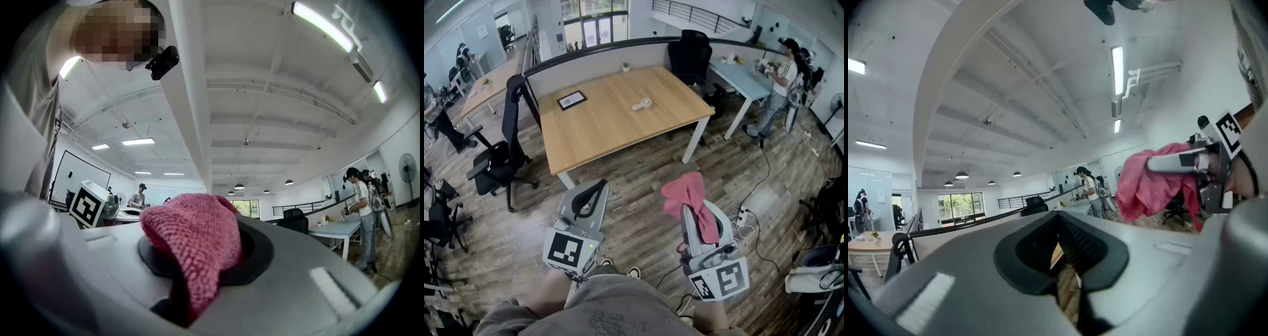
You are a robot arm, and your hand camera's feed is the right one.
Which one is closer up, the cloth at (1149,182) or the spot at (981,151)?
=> the cloth at (1149,182)
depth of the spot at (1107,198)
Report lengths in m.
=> 2.32 m
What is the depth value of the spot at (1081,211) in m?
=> 1.81 m
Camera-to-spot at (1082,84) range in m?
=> 2.38 m
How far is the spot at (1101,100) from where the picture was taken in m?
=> 3.07 m
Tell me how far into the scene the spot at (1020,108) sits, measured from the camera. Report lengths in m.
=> 2.96 m
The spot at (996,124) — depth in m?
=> 3.56 m
